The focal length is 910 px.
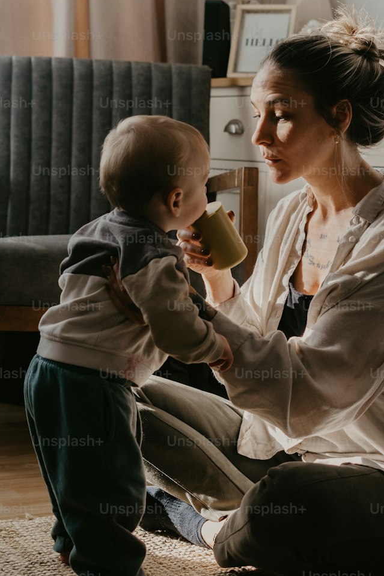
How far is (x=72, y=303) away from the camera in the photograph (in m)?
1.30

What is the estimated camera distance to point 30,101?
2.69 metres

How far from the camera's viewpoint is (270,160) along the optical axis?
1482mm

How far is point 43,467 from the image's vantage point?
4.53 ft

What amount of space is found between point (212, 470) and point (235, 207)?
1376 millimetres

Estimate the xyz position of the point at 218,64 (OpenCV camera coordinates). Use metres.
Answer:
(0.09, -0.74, 3.02)

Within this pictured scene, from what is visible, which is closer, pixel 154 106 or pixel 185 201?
pixel 185 201

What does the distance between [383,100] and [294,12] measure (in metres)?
1.50

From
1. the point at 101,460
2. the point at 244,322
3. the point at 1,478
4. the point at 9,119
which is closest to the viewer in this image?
the point at 101,460

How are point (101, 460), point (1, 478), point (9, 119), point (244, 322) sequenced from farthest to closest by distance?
point (9, 119)
point (1, 478)
point (244, 322)
point (101, 460)

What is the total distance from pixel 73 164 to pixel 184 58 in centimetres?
68

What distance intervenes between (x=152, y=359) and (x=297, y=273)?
418 mm

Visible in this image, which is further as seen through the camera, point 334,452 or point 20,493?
point 20,493

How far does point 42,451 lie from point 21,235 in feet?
4.56

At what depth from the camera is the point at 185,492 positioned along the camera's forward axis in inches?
62.9

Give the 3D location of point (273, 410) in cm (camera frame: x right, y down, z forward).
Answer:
(12, 17, 130)

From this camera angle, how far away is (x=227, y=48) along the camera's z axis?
304 cm

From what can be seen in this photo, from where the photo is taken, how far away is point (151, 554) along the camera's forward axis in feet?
5.22

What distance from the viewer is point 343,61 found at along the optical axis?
4.76 feet

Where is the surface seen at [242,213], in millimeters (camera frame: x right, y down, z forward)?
(129, -192, 2338)

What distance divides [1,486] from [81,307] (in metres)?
0.82

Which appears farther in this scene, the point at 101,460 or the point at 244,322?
the point at 244,322

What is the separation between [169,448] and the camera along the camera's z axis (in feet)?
5.08
